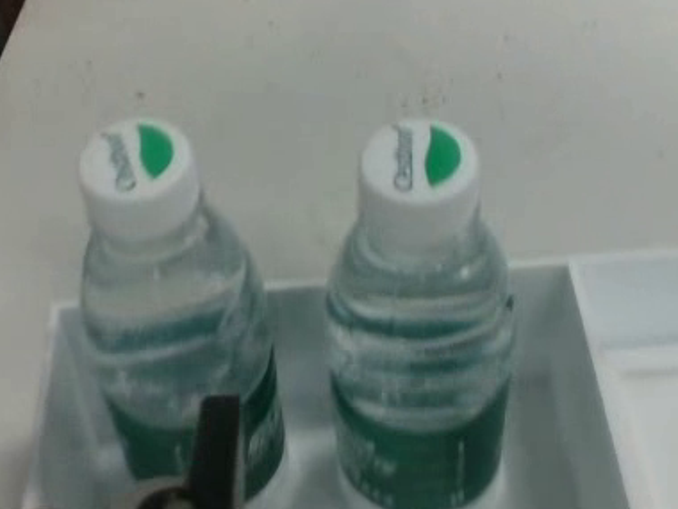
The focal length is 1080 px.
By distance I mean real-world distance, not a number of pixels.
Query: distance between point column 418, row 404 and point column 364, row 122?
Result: Around 259 millimeters
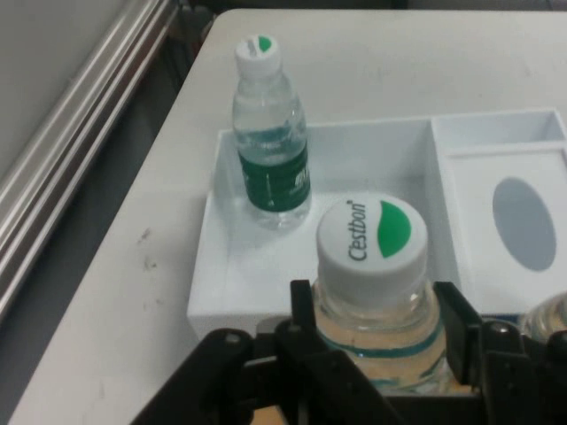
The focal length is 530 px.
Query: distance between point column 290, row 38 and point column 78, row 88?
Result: Around 315 millimeters
